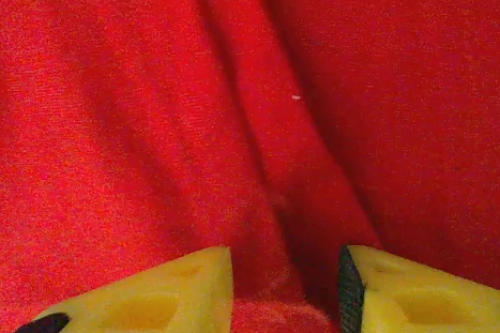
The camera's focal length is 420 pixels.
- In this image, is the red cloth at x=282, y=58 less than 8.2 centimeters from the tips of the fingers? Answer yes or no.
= Yes
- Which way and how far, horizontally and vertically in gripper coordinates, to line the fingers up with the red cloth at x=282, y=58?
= 0.1 centimeters to the left and 4.2 centimeters up
